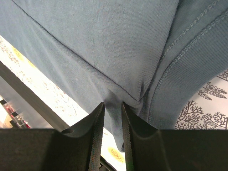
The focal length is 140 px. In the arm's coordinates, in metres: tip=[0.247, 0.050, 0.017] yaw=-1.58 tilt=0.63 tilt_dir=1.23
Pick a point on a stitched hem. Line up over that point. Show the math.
Stitched hem: at (192, 39)
Where the gripper would land: (112, 105)
Offset right in the picture ≈ 0.053 m
Offset up in the picture ≈ 0.081 m
Picture right, in the arm's axes = (cos(yaw), sin(yaw)) = (cos(-1.58), sin(-1.58)) = (-0.009, -1.000)
Picture up, in the arm's axes = (-sin(yaw), cos(yaw)) = (1.000, -0.009)
Move = offset right × picture right + offset up × picture up = 0.053 × (-0.009, -1.000) + 0.081 × (1.000, -0.009) = (0.081, -0.054) m
New position = tip + move = (0.247, 0.050) + (0.081, -0.054) = (0.328, -0.004) m
Distance to move = √(0.081² + (-0.054)²) = 0.097 m
Lined up already (within 0.02 m)? 0.097 ≥ 0.02, so no
